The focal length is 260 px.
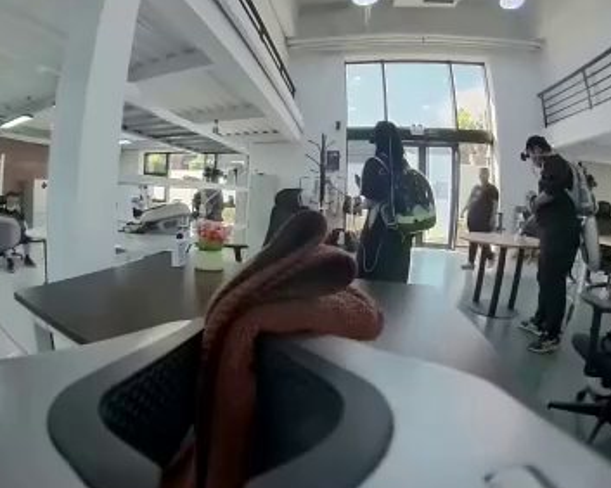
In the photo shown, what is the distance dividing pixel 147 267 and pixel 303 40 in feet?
18.237

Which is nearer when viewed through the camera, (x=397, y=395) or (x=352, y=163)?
(x=397, y=395)

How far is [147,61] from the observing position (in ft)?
6.791

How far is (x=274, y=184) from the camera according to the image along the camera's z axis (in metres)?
5.233

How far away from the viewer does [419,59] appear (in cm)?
467.9

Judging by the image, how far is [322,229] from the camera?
0.098 m

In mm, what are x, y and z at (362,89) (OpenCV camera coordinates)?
(1339, -3153, 4982)

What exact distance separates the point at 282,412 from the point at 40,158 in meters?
6.649

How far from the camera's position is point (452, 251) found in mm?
5411

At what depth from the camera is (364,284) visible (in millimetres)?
1120

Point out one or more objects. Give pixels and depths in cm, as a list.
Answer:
- cloth (270, 303): 9.2 cm

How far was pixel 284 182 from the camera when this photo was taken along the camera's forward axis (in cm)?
530.7

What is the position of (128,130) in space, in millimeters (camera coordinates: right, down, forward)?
(-1361, -869, 1597)

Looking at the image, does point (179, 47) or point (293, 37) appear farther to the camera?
point (293, 37)

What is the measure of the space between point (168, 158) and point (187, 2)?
4425 millimetres

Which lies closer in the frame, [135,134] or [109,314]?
[109,314]

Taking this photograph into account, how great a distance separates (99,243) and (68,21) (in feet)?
7.509

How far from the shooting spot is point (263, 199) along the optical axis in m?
5.270
